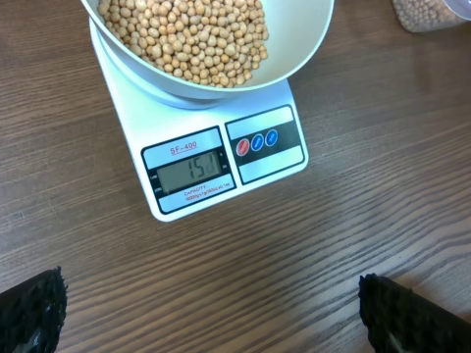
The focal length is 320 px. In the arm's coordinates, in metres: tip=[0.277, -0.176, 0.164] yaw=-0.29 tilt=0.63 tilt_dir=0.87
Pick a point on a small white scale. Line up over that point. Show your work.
Small white scale: at (210, 152)
Going straight down, the gripper lands at: (160, 240)
Offset right in the picture ≈ 0.036 m
Offset up in the picture ≈ 0.072 m
Picture right, in the arm's axes = (cos(yaw), sin(yaw)) = (cos(-0.29), sin(-0.29)) = (0.958, -0.286)
Picture up, in the arm's axes = (-sin(yaw), cos(yaw)) = (0.286, 0.958)
Move = offset right · picture right + offset up · picture up = 0.036 · (0.958, -0.286) + 0.072 · (0.286, 0.958) = (0.055, 0.059) m
New position = tip + move = (0.277, -0.176) + (0.055, 0.059) = (0.332, -0.117) m
Length of the move = √(0.055² + 0.059²) = 0.081 m
Lined up before the move (within 0.02 m)? 0.081 ≥ 0.02, so no
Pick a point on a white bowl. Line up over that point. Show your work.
White bowl: at (296, 18)
Going straight down, the gripper lands at: (160, 240)
Offset right in the picture ≈ 0.085 m
Offset up in the picture ≈ 0.166 m
Picture right, in the arm's axes = (cos(yaw), sin(yaw)) = (cos(-0.29), sin(-0.29)) = (0.958, -0.286)
Picture up, in the arm's axes = (-sin(yaw), cos(yaw)) = (0.286, 0.958)
Move = offset right · picture right + offset up · picture up = 0.085 · (0.958, -0.286) + 0.166 · (0.286, 0.958) = (0.129, 0.135) m
New position = tip + move = (0.277, -0.176) + (0.129, 0.135) = (0.406, -0.041) m
Length of the move = √(0.129² + 0.135²) = 0.187 m
Lined up before the move (within 0.02 m)? 0.187 ≥ 0.02, so no
